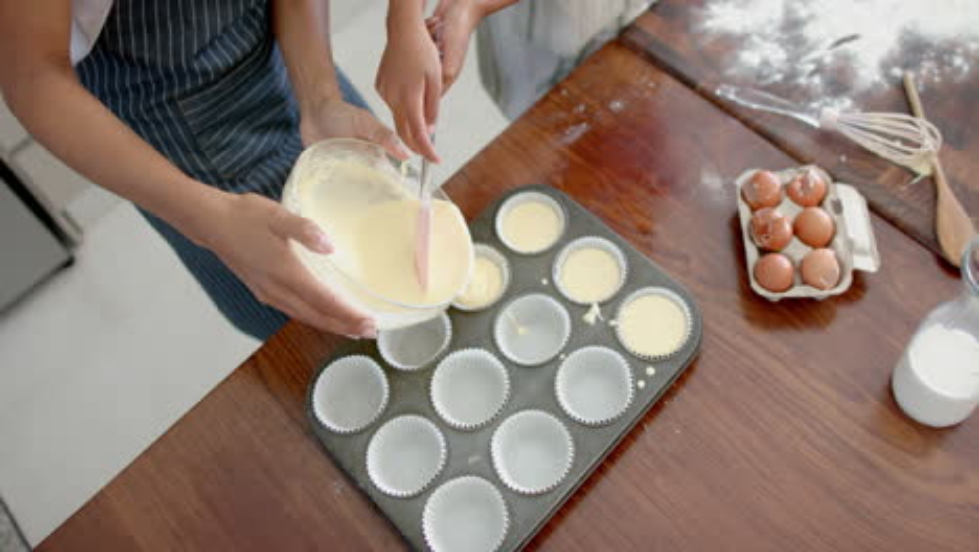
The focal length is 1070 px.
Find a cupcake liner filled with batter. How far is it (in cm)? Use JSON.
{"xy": [653, 323], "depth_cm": 103.0}
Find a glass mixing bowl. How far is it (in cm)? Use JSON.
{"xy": [344, 212], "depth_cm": 93.9}
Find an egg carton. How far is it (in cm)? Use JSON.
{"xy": [844, 239], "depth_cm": 103.3}
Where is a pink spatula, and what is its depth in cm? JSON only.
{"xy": [423, 226], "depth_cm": 92.2}
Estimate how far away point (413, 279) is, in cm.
93.7
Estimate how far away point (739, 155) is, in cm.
110.8
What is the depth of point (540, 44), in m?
1.391
